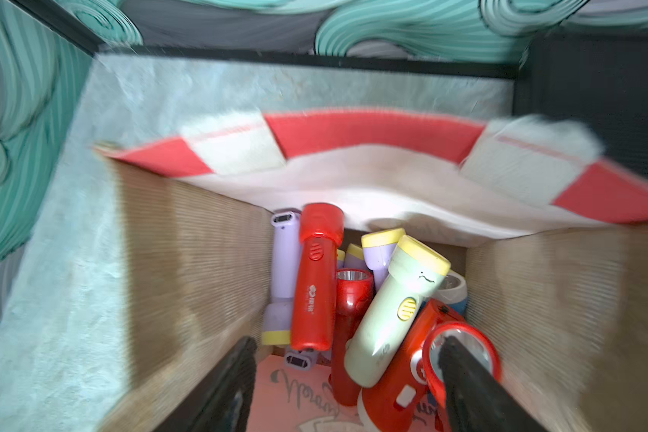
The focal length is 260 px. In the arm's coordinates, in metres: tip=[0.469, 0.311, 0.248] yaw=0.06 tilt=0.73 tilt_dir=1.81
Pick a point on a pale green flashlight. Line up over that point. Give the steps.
Pale green flashlight: at (397, 308)
Where the gripper would land: (366, 307)
Error right in the picture ≈ 0.026 m
Error up in the picture ≈ 0.001 m
Picture right, in the arm's axes = (cos(yaw), sin(yaw)) = (cos(0.06), sin(0.06)) = (0.998, 0.060)
Picture up, in the arm's axes = (-sin(yaw), cos(yaw)) = (-0.060, 0.998)
Move = error right × picture right + error up × picture up = 0.026 × (0.998, 0.060) + 0.001 × (-0.060, 0.998) = (0.026, 0.003) m
Goal = tip + move = (0.469, 0.311) + (0.026, 0.003) = (0.495, 0.314) m
Length of the move = √(0.026² + 0.003²) = 0.026 m
Lined up before the move (within 0.02 m)? 0.026 ≥ 0.02, so no
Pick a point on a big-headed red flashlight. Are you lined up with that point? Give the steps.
Big-headed red flashlight: at (405, 379)
Where the gripper would land: (366, 307)
Error right in the picture ≈ 0.031 m
Error up in the picture ≈ -0.051 m
Picture right, in the arm's axes = (cos(yaw), sin(yaw)) = (cos(0.06), sin(0.06)) = (0.998, 0.060)
Picture up, in the arm's axes = (-sin(yaw), cos(yaw)) = (-0.060, 0.998)
Move = error right × picture right + error up × picture up = 0.031 × (0.998, 0.060) + (-0.051) × (-0.060, 0.998) = (0.034, -0.049) m
Goal = tip + move = (0.469, 0.311) + (0.034, -0.049) = (0.503, 0.262) m
Length of the move = √(0.034² + (-0.049)²) = 0.060 m
Lined up (within 0.02 m)? 0.060 ≥ 0.02, so no
